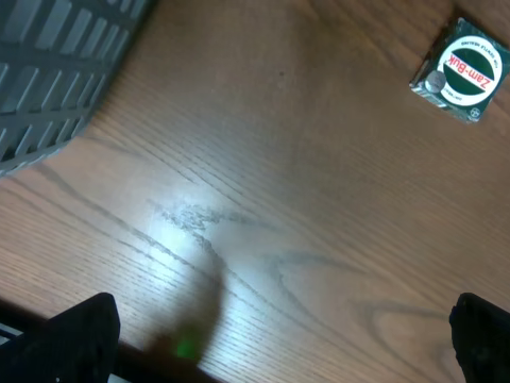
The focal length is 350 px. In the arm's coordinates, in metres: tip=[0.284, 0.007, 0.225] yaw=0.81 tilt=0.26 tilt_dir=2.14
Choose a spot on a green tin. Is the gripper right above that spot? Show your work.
Green tin: pixel (469, 63)
Going straight down, the gripper lands at: (265, 176)
Error right in the image: about 0.169 m
Error up in the image: about 0.101 m
Image right, in the arm's axes = (cos(yaw), sin(yaw)) = (cos(0.81), sin(0.81)) = (0.689, 0.724)
Image up, in the arm's axes = (-sin(yaw), cos(yaw)) = (-0.724, 0.689)
Move = error right * image right + error up * image up = 0.169 * (0.689, 0.724) + 0.101 * (-0.724, 0.689) = (0.043, 0.192) m
Goal = tip + move = (0.284, 0.007) + (0.043, 0.192) = (0.327, 0.199) m
Distance to move = sqrt(0.043^2 + 0.192^2) = 0.197 m
Lined up (within 0.02 m)? 0.197 >= 0.02, so no
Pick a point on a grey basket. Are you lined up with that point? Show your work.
Grey basket: pixel (32, 52)
Going straight down, the gripper lands at: (265, 176)
Error right in the image: about -0.111 m
Error up in the image: about 0.082 m
Image right, in the arm's axes = (cos(yaw), sin(yaw)) = (cos(0.81), sin(0.81)) = (0.689, 0.724)
Image up, in the arm's axes = (-sin(yaw), cos(yaw)) = (-0.724, 0.689)
Move = error right * image right + error up * image up = -0.111 * (0.689, 0.724) + 0.082 * (-0.724, 0.689) = (-0.136, -0.024) m
Goal = tip + move = (0.284, 0.007) + (-0.136, -0.024) = (0.148, -0.017) m
Distance to move = sqrt((-0.136)^2 + (-0.024)^2) = 0.138 m
Lined up (within 0.02 m)? 0.138 >= 0.02, so no
